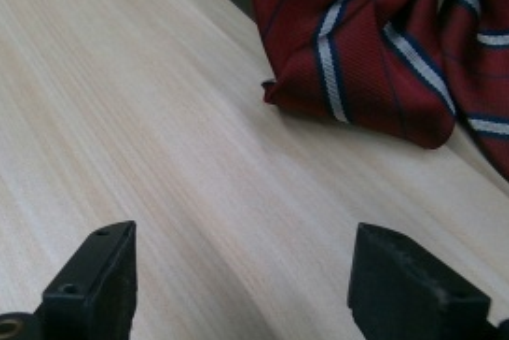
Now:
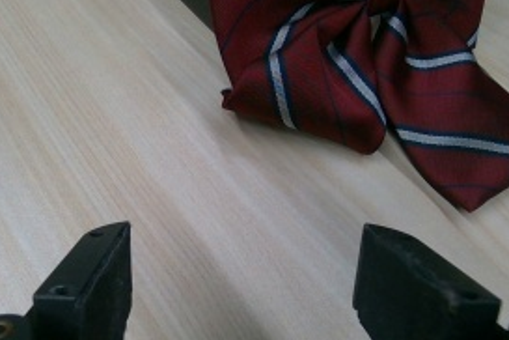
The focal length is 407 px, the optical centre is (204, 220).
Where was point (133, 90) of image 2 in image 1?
[165, 86]
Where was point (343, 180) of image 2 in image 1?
[404, 179]
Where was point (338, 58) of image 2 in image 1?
[397, 40]
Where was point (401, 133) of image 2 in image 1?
[474, 123]
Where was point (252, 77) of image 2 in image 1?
[298, 66]
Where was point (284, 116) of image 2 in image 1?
[335, 109]
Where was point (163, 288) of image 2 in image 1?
[203, 305]
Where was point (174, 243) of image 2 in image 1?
[214, 255]
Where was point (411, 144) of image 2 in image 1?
[486, 136]
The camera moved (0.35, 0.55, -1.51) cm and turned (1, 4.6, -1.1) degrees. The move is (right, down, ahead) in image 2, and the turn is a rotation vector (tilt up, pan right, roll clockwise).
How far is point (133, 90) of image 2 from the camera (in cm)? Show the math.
Match in image 1: (165, 86)
Lens distortion: small
With the camera's turn undone = (165, 86) rotated by (-1, -4.6, 1.1) degrees = (135, 91)
Disparity in x = 135 - 133 = 2 px, too small to triangulate
Depth: about 18.2 cm
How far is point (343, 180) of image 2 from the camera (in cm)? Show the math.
Match in image 1: (404, 179)
Lens distortion: small
With the camera's turn undone = (404, 179) rotated by (-1, -4.6, 1.1) degrees = (365, 191)
Disparity in x = 365 - 343 = 22 px
Pixels from centre = 365 - 204 = 161 px
Depth = (focal length * move right - pixels from centre * move ahead) / disparity = (407 * 0.35 - 161 * (-1.51)) / 22 = (142.45 - (-243.11)) / 22 = 385.56 / 22 = 17.5 cm
